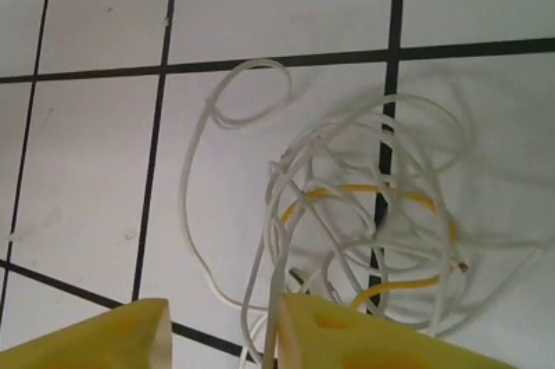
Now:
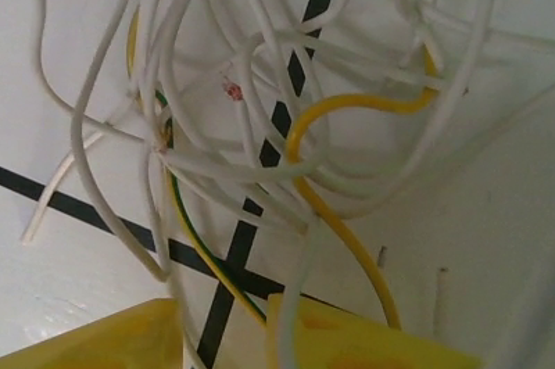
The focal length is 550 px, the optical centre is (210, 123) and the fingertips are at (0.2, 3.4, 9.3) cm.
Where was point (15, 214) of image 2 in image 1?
out of view
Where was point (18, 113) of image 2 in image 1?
[215, 303]
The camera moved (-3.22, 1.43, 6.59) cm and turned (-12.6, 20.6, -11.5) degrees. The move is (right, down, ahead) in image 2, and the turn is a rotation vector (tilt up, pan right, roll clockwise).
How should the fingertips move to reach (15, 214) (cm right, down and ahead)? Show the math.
Same point in image 1: out of view, so can't triangulate
Depth: about 12.2 cm
Right of the camera = (x - centre x) * depth / focal length = (15 - 210) * 12.2 / 550 = -4.3 cm
Down from the camera = (y - centre y) * depth / focal length = (214 - 123) * 12.2 / 550 = 2.0 cm
From the fingertips = (right, down, depth) - fingertips = (-4.3, 2.0, 12.2) - (0.2, 3.4, 9.3) = (-4.5, -1.4, 2.9) cm
Between the fingers? no
